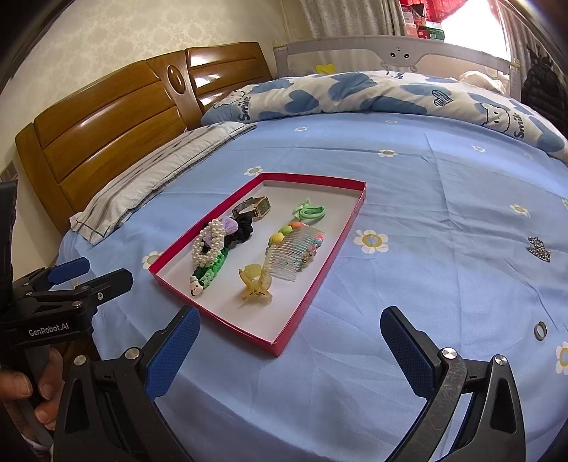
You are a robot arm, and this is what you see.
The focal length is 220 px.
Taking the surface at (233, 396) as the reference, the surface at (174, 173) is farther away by 17.4 inches.
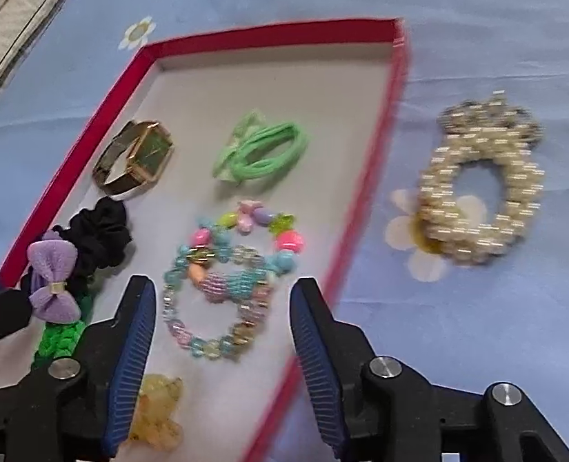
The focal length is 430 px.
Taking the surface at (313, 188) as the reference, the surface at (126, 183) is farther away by 1.6 inches.
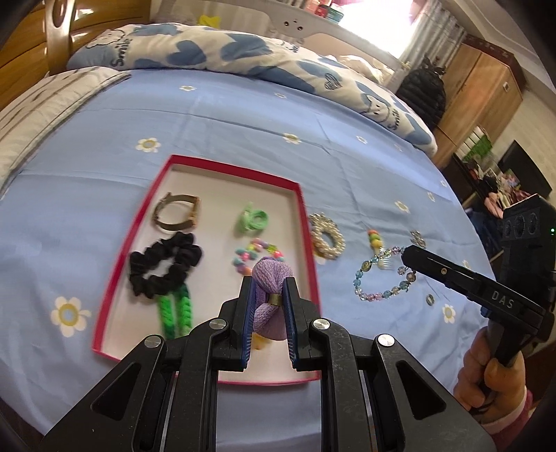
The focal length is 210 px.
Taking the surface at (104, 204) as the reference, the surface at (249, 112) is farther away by 10.7 inches.
